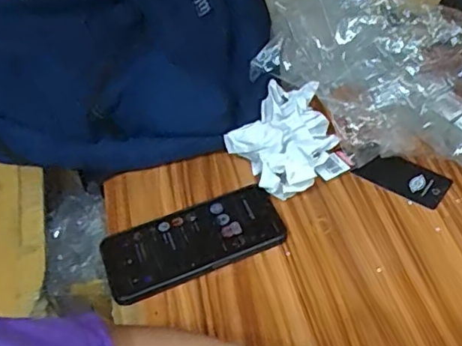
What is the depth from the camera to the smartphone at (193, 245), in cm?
53.2
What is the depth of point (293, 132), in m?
0.566
